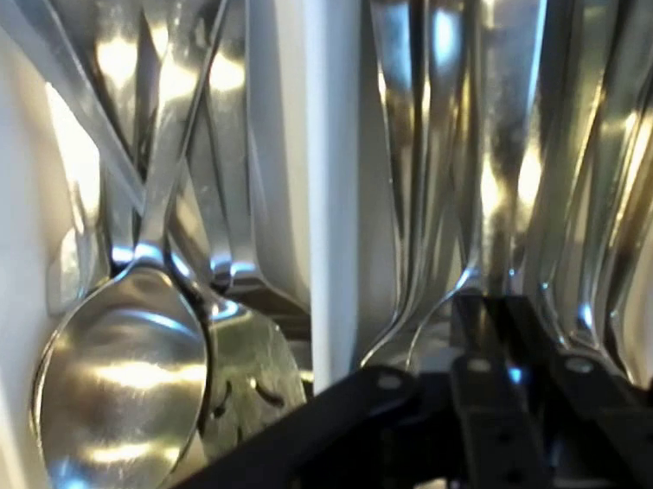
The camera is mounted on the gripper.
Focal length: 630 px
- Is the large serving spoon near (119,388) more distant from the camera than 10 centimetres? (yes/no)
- Yes
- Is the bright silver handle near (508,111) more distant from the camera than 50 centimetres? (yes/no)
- No
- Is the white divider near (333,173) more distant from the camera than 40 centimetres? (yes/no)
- No
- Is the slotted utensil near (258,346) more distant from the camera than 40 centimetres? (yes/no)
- No
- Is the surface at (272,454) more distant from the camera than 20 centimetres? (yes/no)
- No
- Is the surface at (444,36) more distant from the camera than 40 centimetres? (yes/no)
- No
